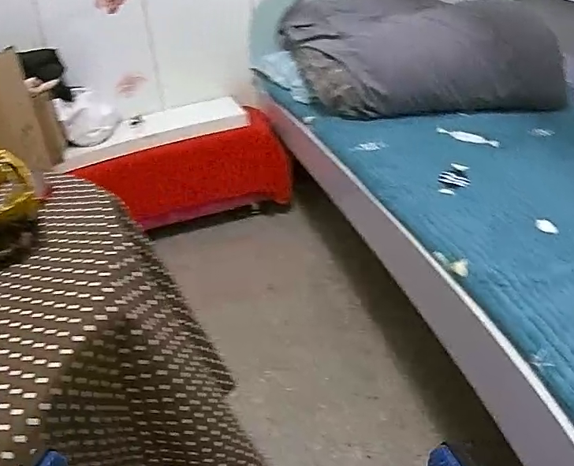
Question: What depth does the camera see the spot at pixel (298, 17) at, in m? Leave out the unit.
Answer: 1.69

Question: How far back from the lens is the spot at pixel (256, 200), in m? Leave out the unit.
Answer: 1.76

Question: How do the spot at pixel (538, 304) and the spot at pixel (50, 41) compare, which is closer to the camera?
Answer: spot at pixel (538, 304)

